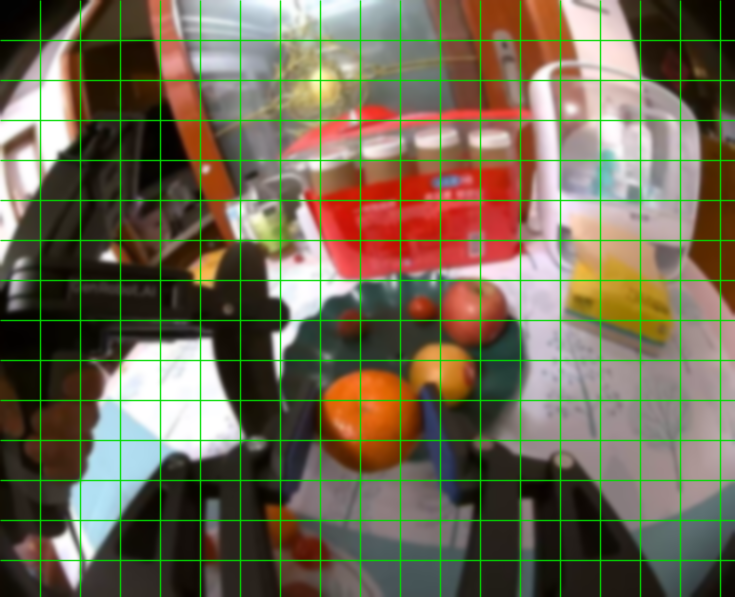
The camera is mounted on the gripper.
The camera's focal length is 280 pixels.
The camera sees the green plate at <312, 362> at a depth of 29.8 centimetres.
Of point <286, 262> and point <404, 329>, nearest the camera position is point <404, 329>.
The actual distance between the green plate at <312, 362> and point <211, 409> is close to 14.4 centimetres.
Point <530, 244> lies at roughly 39.3 centimetres from the camera.
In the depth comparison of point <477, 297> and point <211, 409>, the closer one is point <477, 297>.
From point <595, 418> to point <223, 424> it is 37.1 centimetres.
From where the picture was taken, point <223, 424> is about 26.8 centimetres away.
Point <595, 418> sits 17.0 centimetres from the camera.
